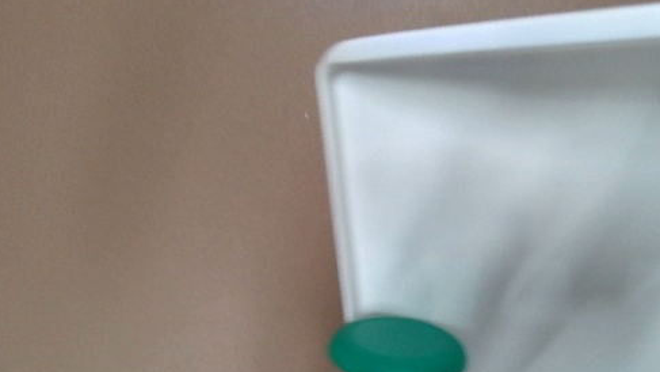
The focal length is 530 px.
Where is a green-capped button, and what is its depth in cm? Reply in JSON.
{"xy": [395, 356], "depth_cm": 14.7}
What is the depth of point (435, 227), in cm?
21.6
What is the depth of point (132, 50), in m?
0.22
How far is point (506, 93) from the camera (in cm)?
18.4
